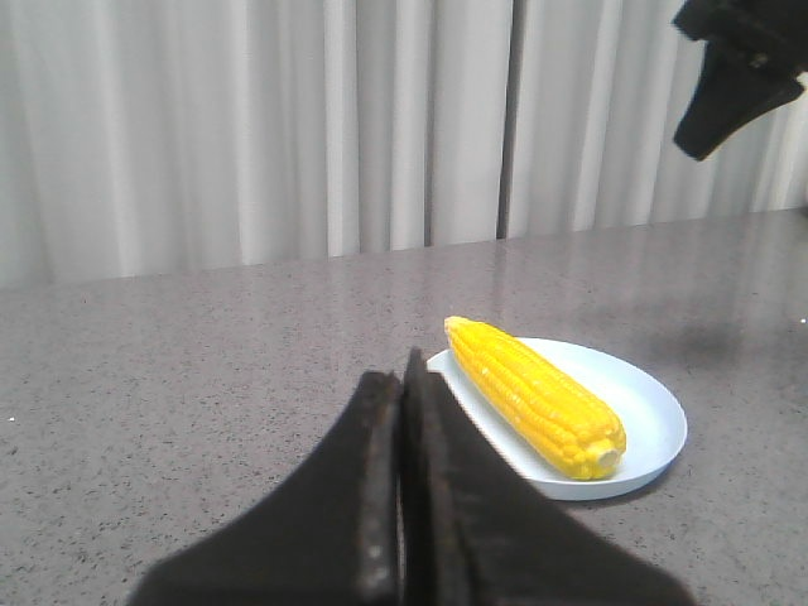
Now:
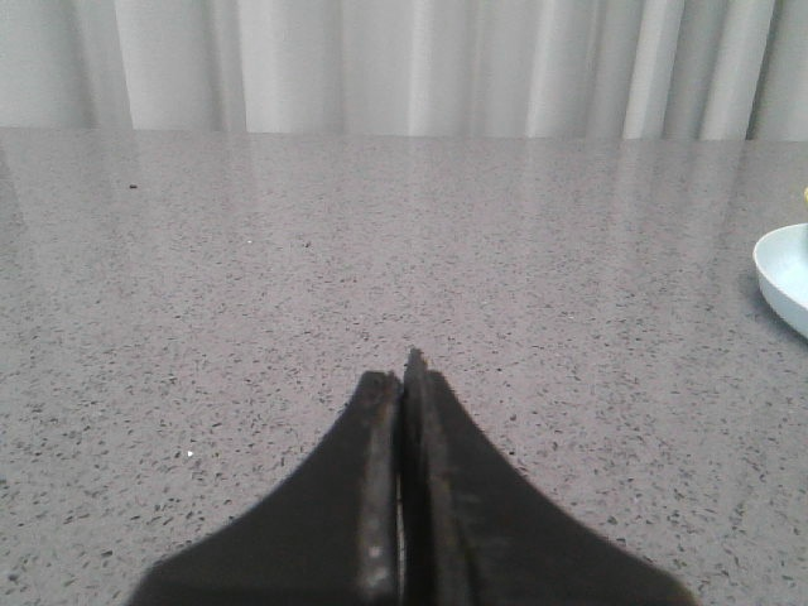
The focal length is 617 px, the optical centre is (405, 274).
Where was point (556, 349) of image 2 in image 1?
hidden
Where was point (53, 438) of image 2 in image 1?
out of view
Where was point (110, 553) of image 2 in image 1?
out of view
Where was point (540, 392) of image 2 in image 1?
hidden
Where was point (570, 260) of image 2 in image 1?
[277, 415]
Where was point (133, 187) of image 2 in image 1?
out of view
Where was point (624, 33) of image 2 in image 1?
[312, 171]
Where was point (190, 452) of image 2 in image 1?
out of view
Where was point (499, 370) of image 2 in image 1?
hidden
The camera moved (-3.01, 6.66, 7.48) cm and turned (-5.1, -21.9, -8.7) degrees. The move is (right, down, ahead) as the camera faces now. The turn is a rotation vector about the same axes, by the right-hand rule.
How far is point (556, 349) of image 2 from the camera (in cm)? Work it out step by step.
Match in image 1: hidden, so can't triangulate
Estimated depth ≈ 28.8 cm
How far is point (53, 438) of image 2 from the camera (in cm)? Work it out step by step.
Match in image 1: out of view, so can't triangulate
Estimated depth ≈ 23.0 cm
